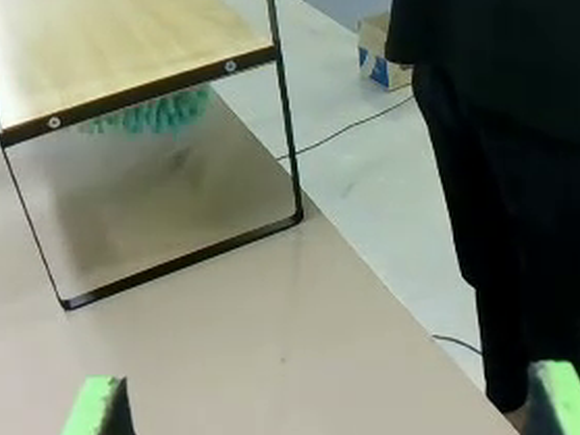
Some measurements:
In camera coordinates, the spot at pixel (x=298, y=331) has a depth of 52.2 cm.
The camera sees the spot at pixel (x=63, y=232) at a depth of 65.0 cm.
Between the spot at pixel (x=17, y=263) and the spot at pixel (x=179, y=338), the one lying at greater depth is the spot at pixel (x=17, y=263).
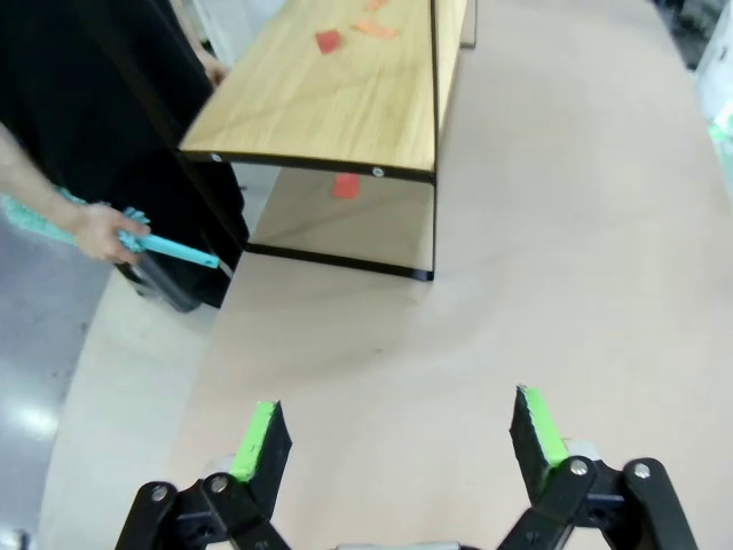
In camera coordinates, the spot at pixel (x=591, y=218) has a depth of 41.7 cm.
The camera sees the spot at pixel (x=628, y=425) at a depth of 32.2 cm.
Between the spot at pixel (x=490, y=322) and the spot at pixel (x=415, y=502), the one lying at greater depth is the spot at pixel (x=490, y=322).
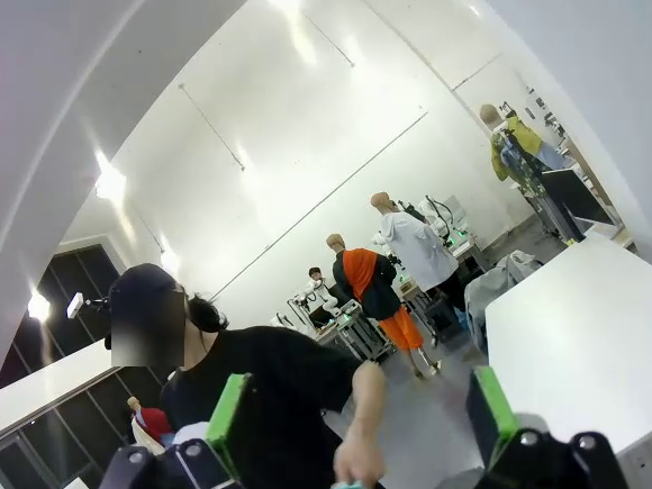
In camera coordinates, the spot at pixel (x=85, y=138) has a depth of 191.4 cm.
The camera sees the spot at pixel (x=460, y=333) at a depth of 401.0 cm.
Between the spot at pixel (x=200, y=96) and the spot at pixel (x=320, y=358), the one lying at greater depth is the spot at pixel (x=200, y=96).
